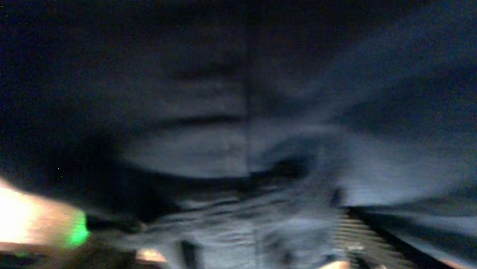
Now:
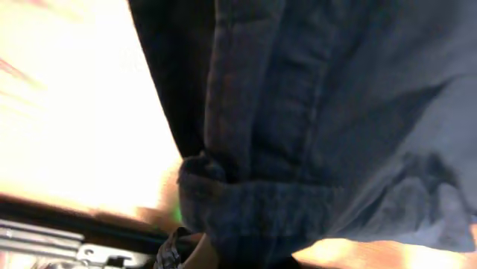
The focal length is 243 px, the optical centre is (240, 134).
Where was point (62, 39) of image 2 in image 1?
out of view
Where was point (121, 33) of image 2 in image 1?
out of view
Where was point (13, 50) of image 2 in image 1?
out of view
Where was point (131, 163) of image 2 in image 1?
out of view
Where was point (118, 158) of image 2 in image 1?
out of view
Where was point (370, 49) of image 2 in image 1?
out of view
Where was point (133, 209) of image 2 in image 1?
out of view
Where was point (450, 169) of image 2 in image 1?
out of view
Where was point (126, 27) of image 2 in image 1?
out of view
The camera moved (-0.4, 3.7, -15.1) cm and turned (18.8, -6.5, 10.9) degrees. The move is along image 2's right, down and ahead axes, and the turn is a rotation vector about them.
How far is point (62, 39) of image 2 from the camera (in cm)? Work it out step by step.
Match in image 1: out of view, so can't triangulate
Estimated depth ≈ 15.7 cm
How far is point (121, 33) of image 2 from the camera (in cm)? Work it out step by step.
Match in image 1: out of view, so can't triangulate
Estimated depth ≈ 15.8 cm
